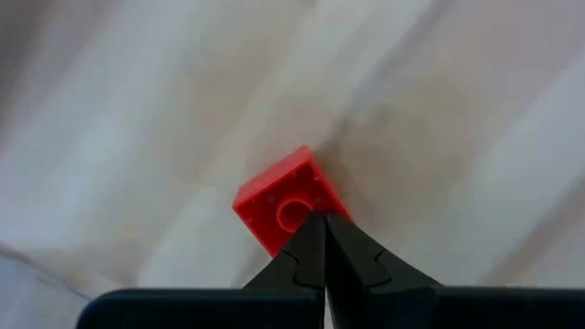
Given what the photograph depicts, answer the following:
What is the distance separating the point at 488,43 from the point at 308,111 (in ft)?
0.226

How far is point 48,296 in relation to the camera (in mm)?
139

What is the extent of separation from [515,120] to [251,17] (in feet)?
0.349

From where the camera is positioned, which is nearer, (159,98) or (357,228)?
(357,228)

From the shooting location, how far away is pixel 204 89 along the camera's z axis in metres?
0.113

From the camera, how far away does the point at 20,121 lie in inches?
4.55

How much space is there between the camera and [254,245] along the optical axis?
0.437ft

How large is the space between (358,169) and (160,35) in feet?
0.286

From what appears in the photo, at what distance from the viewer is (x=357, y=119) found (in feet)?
0.386

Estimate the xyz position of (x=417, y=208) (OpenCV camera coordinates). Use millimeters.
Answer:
(52, 19, 129)

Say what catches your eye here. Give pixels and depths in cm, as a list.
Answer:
- small red block (290, 210): 11.2 cm

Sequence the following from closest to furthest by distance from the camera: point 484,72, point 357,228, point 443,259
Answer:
point 357,228
point 484,72
point 443,259

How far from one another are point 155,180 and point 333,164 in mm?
71

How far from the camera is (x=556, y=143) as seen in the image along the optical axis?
12.2cm

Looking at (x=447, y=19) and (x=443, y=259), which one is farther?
(x=443, y=259)

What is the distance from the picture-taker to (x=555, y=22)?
10.9 cm

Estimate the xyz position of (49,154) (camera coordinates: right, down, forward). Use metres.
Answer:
(-0.094, -0.004, 0.120)

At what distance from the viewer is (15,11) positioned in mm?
105
